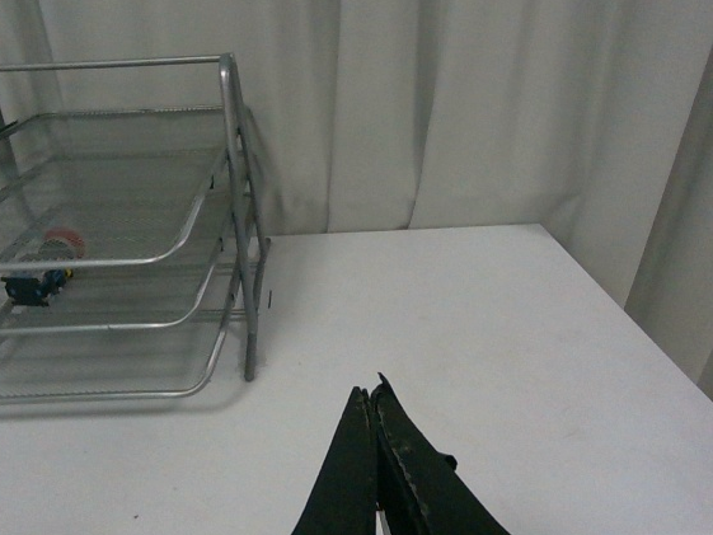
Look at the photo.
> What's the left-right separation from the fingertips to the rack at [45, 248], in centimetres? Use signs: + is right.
-21.1
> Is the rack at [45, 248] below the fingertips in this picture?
no
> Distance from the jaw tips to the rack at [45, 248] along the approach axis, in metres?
0.273
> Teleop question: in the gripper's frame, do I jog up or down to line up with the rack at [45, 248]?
down
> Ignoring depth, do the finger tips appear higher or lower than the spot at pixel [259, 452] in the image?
higher
